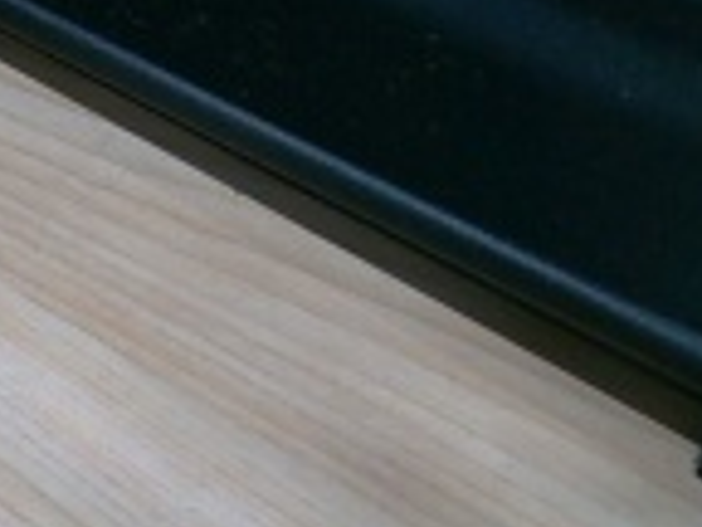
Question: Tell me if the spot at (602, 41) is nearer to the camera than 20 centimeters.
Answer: no

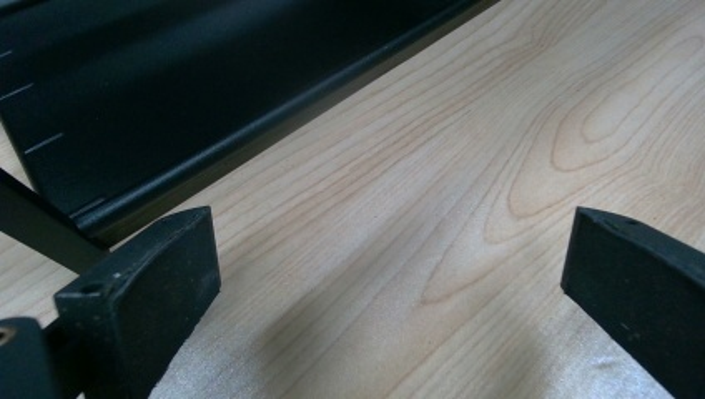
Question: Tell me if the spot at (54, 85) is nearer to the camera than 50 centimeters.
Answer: yes

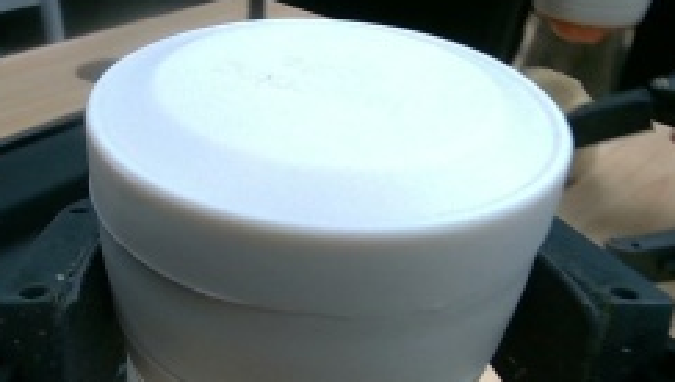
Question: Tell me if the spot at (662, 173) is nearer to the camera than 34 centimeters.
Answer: no

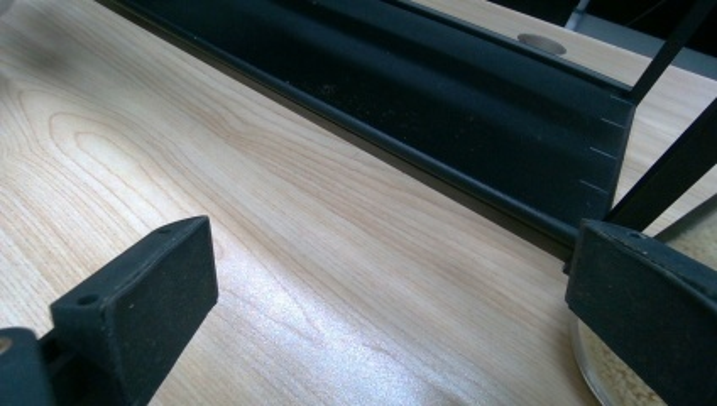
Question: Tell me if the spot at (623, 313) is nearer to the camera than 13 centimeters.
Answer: yes

